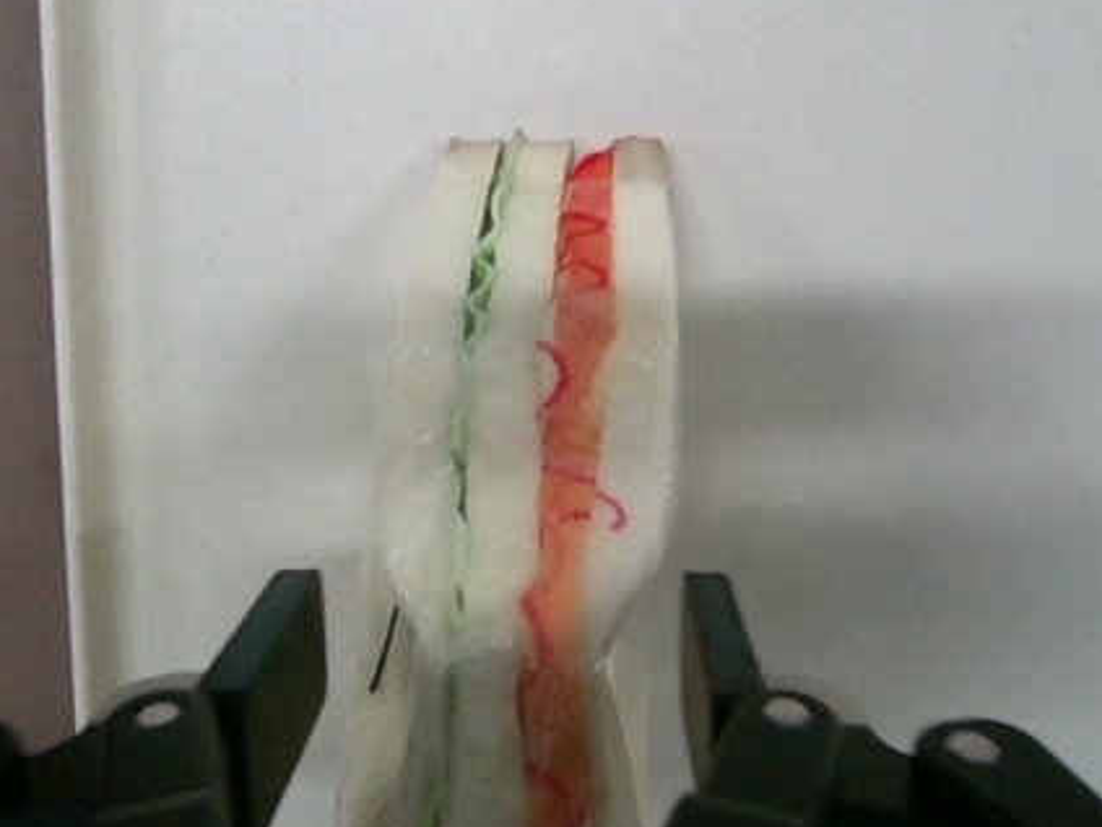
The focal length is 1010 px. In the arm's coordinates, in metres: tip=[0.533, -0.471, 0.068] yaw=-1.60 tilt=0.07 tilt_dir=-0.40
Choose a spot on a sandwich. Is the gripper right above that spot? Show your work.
Sandwich: at (536, 409)
Where the gripper would land: (506, 614)
Offset right in the picture ≈ 0.006 m
Offset up in the picture ≈ 0.034 m
Picture right, in the arm's axes = (cos(yaw), sin(yaw)) = (cos(-1.60), sin(-1.60)) = (-0.029, -1.000)
Picture up, in the arm's axes = (-sin(yaw), cos(yaw)) = (1.000, -0.029)
Move = offset right · picture right + offset up · picture up = 0.006 · (-0.029, -1.000) + 0.034 · (1.000, -0.029) = (0.034, -0.007) m
New position = tip + move = (0.533, -0.471) + (0.034, -0.007) = (0.567, -0.478) m
Distance to move = √(0.034² + (-0.007)²) = 0.035 m
Lined up (within 0.02 m)? 0.035 ≥ 0.02, so no
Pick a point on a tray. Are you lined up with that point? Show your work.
Tray: at (991, 172)
Where the gripper would land: (506, 614)
Offset right in the picture ≈ 0.106 m
Offset up in the picture ≈ 0.072 m
Picture right, in the arm's axes = (cos(yaw), sin(yaw)) = (cos(-1.60), sin(-1.60)) = (-0.029, -1.000)
Picture up, in the arm's axes = (-sin(yaw), cos(yaw)) = (1.000, -0.029)
Move = offset right · picture right + offset up · picture up = 0.106 · (-0.029, -1.000) + 0.072 · (1.000, -0.029) = (0.069, -0.108) m
New position = tip + move = (0.533, -0.471) + (0.069, -0.108) = (0.602, -0.579) m
Distance to move = √(0.069² + (-0.108)²) = 0.128 m
Lined up (within 0.02 m)? 0.128 ≥ 0.02, so no
